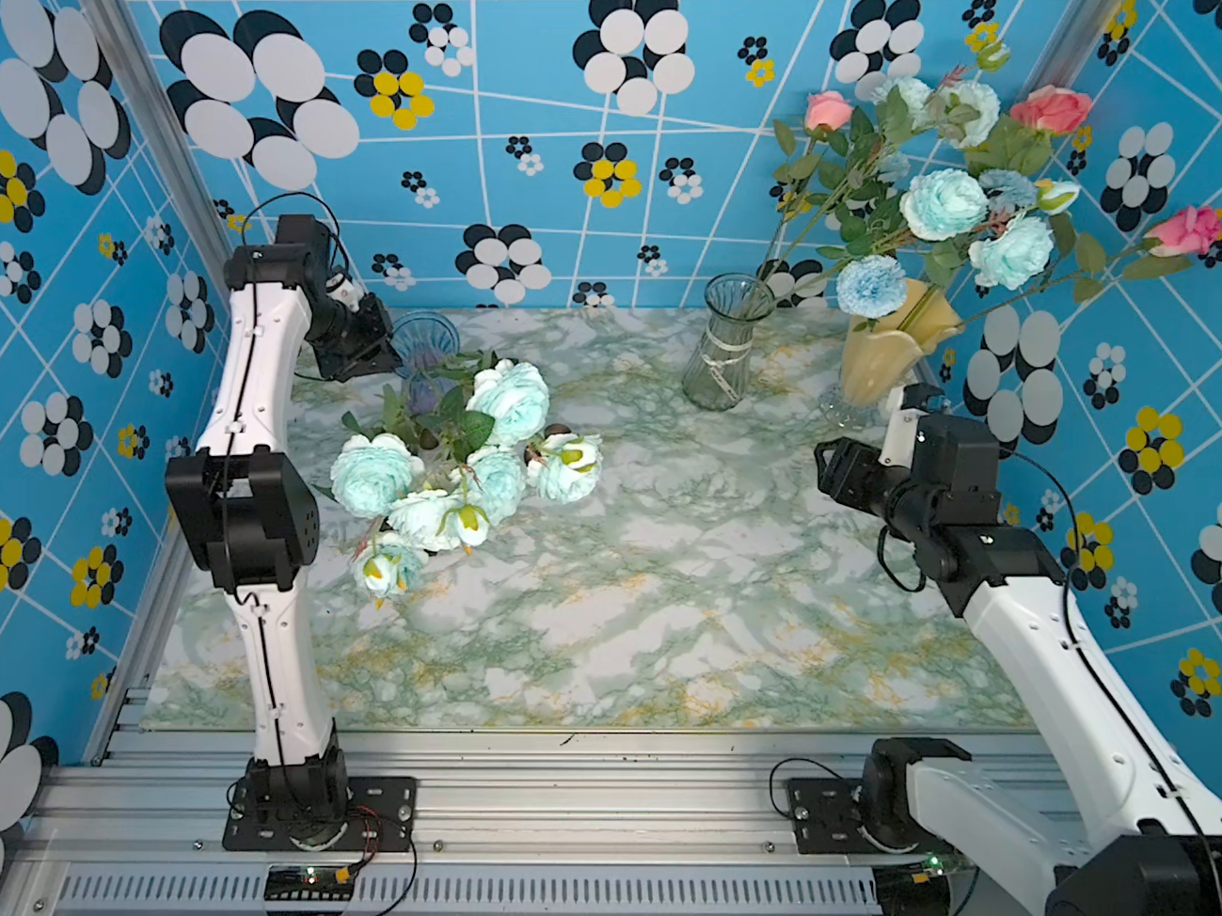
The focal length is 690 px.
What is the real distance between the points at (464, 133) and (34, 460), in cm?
67.2
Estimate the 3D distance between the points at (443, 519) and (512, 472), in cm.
9.2
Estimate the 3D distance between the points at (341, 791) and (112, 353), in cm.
59.7
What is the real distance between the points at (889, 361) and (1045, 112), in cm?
35.7
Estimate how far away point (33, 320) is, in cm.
74.6
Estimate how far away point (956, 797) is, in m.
0.58
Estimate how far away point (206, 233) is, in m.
1.09
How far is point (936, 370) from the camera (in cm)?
120.6
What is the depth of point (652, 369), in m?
1.17
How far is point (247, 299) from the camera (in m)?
0.63
